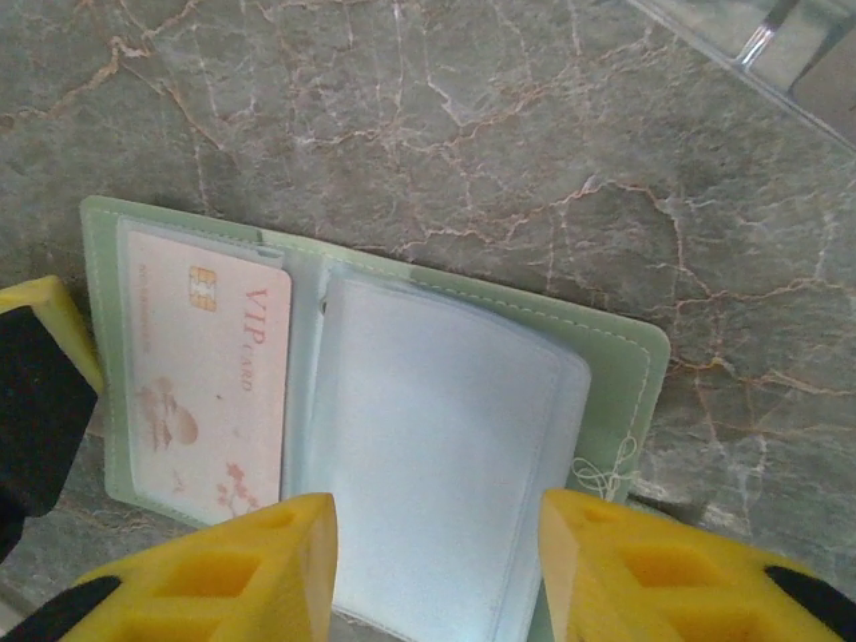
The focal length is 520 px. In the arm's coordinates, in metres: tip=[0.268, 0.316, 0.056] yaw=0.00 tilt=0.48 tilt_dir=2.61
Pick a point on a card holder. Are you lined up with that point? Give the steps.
Card holder: pixel (626, 400)
Where the gripper would land: (493, 438)
Gap right in the picture ≈ 0.029 m
Gap up in the picture ≈ 0.012 m
Picture right, in the arm's axes = (cos(yaw), sin(yaw)) = (cos(0.00), sin(0.00)) = (1.000, 0.000)
Picture up, in the arm's axes = (-sin(yaw), cos(yaw)) = (0.000, 1.000)
Move = gap right × picture right + gap up × picture up = 0.029 × (1.000, 0.000) + 0.012 × (0.000, 1.000) = (0.029, 0.012) m
New position = tip + move = (0.268, 0.316) + (0.029, 0.012) = (0.297, 0.328) m
Distance to move = √(0.029² + 0.012²) = 0.031 m
Lined up (within 0.02 m)? 0.031 ≥ 0.02, so no
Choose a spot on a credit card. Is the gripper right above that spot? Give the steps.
Credit card: pixel (207, 389)
Where the gripper would land: (493, 438)
Gap right in the picture ≈ -0.085 m
Gap up in the picture ≈ 0.002 m
Picture right, in the arm's axes = (cos(yaw), sin(yaw)) = (cos(0.00), sin(0.00)) = (1.000, 0.000)
Picture up, in the arm's axes = (-sin(yaw), cos(yaw)) = (0.000, 1.000)
Move = gap right × picture right + gap up × picture up = -0.085 × (1.000, 0.000) + 0.002 × (0.000, 1.000) = (-0.085, 0.002) m
New position = tip + move = (0.268, 0.316) + (-0.085, 0.002) = (0.183, 0.318) m
Distance to move = √((-0.085)² + 0.002²) = 0.085 m
Lined up (within 0.02 m)? 0.085 ≥ 0.02, so no
